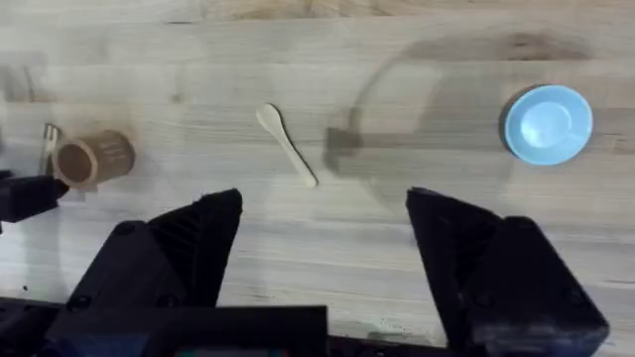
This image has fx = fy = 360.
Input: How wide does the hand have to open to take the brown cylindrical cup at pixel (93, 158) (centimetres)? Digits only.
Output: 5.5
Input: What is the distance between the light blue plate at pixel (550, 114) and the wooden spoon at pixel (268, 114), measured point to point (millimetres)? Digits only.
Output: 294
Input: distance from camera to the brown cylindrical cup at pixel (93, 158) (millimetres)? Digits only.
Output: 401
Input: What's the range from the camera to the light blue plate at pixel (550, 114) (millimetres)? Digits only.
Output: 363
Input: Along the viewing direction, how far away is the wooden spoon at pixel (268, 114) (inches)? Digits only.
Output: 16.2
